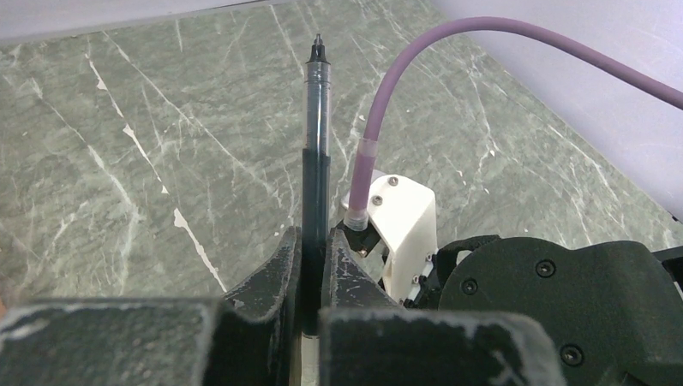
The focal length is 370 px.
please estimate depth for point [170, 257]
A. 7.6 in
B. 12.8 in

B

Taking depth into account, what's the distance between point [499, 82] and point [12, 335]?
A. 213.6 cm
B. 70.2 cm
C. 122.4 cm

B

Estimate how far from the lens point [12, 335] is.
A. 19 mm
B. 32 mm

B

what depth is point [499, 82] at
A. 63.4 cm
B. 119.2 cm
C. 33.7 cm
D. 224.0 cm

A

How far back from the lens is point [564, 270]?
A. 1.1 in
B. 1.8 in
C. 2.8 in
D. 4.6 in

D

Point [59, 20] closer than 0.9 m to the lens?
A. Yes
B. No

A

